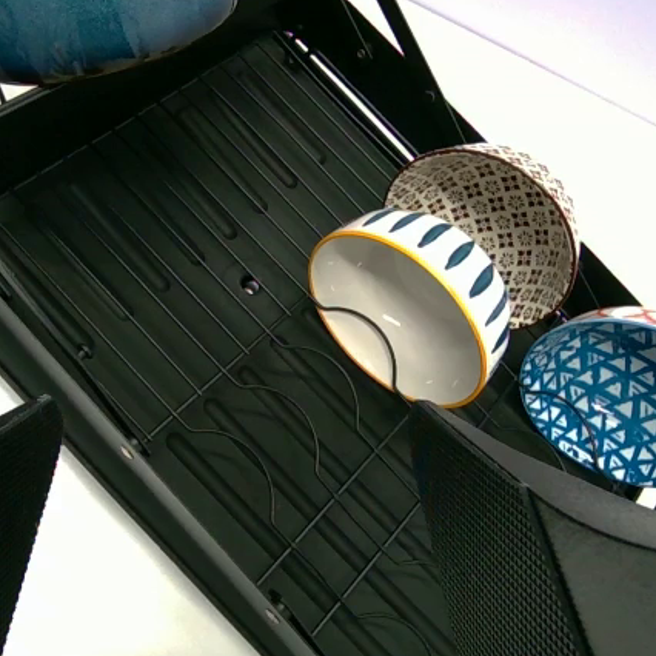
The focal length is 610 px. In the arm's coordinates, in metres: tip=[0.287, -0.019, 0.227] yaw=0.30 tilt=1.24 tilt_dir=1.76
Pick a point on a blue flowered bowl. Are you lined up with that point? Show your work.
Blue flowered bowl: pixel (630, 391)
Where the gripper would land if lowered vertically: (160, 470)
Gap right in the image ~ 0.297 m
Gap up in the image ~ 0.064 m
Image right, in the arm's axes = (cos(yaw), sin(yaw)) = (cos(0.30), sin(0.30)) = (0.955, 0.296)
Image up, in the arm's axes = (-sin(yaw), cos(yaw)) = (-0.296, 0.955)
Move = gap right * image right + gap up * image up = 0.297 * (0.955, 0.296) + 0.064 * (-0.296, 0.955) = (0.265, 0.149) m
Target = tip + move = (0.287, -0.019) + (0.265, 0.149) = (0.552, 0.130) m
Length of the move = sqrt(0.265**2 + 0.149**2) = 0.304 m
Lined up (within 0.02 m)? 0.304 >= 0.02, so no
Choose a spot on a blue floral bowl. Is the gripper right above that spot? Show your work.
Blue floral bowl: pixel (37, 25)
Where the gripper would land if lowered vertically: (160, 470)
Gap right in the image ~ -0.067 m
Gap up in the image ~ 0.150 m
Image right, in the arm's axes = (cos(yaw), sin(yaw)) = (cos(0.30), sin(0.30)) = (0.955, 0.296)
Image up, in the arm's axes = (-sin(yaw), cos(yaw)) = (-0.296, 0.955)
Move = gap right * image right + gap up * image up = -0.067 * (0.955, 0.296) + 0.150 * (-0.296, 0.955) = (-0.108, 0.123) m
Target = tip + move = (0.287, -0.019) + (-0.108, 0.123) = (0.179, 0.104) m
Length of the move = sqrt((-0.108)**2 + 0.123**2) = 0.164 m
Lined up (within 0.02 m)? 0.164 >= 0.02, so no
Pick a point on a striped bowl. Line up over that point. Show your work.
Striped bowl: pixel (410, 296)
Where the gripper would land if lowered vertically: (160, 470)
Gap right in the image ~ 0.137 m
Gap up in the image ~ 0.104 m
Image right, in the arm's axes = (cos(yaw), sin(yaw)) = (cos(0.30), sin(0.30)) = (0.955, 0.296)
Image up, in the arm's axes = (-sin(yaw), cos(yaw)) = (-0.296, 0.955)
Move = gap right * image right + gap up * image up = 0.137 * (0.955, 0.296) + 0.104 * (-0.296, 0.955) = (0.100, 0.140) m
Target = tip + move = (0.287, -0.019) + (0.100, 0.140) = (0.387, 0.121) m
Length of the move = sqrt(0.100**2 + 0.140**2) = 0.172 m
Lined up already (within 0.02 m)? 0.172 >= 0.02, so no
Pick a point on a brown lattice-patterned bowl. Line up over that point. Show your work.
Brown lattice-patterned bowl: pixel (493, 191)
Where the gripper would land if lowered vertically: (160, 470)
Gap right in the image ~ 0.191 m
Gap up in the image ~ 0.174 m
Image right, in the arm's axes = (cos(yaw), sin(yaw)) = (cos(0.30), sin(0.30)) = (0.955, 0.296)
Image up, in the arm's axes = (-sin(yaw), cos(yaw)) = (-0.296, 0.955)
Move = gap right * image right + gap up * image up = 0.191 * (0.955, 0.296) + 0.174 * (-0.296, 0.955) = (0.131, 0.223) m
Target = tip + move = (0.287, -0.019) + (0.131, 0.223) = (0.418, 0.204) m
Length of the move = sqrt(0.131**2 + 0.223**2) = 0.259 m
Lined up already (within 0.02 m)? 0.259 >= 0.02, so no
